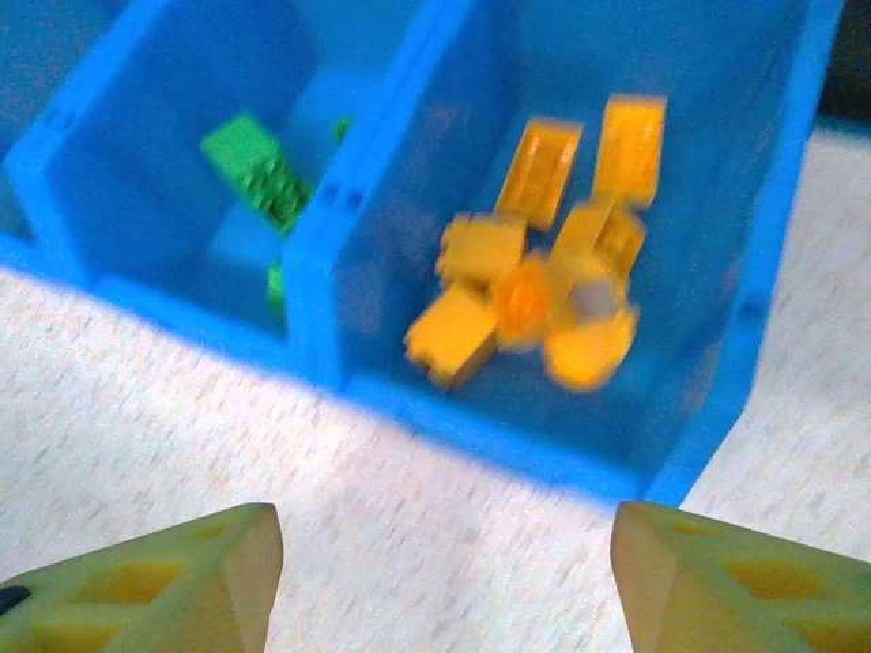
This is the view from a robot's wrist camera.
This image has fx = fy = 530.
Should the robot move its gripper left or right to line up with the orange lego at (539,173)?
(A) right (B) left
A
Hey, how would you shift the orange lego at (539,173) so it ends up where the yellow brick at (452,339) is? Use the camera's left/right, up/down and forward/back.
(A) left: 5.0 cm / up: 9.2 cm / back: 4.1 cm (B) right: 5.0 cm / up: 9.2 cm / back: 4.1 cm (C) left: 5.0 cm / down: 9.2 cm / back: 4.1 cm (D) right: 5.0 cm / down: 9.2 cm / back: 4.1 cm
C
